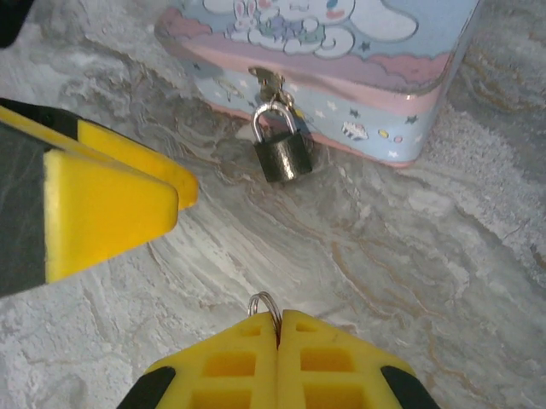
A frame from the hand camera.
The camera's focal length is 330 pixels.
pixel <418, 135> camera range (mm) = 177
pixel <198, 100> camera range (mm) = 277
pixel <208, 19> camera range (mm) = 196
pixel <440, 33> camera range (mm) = 148
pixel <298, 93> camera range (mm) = 185
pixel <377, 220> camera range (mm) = 201
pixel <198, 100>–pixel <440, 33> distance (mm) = 189
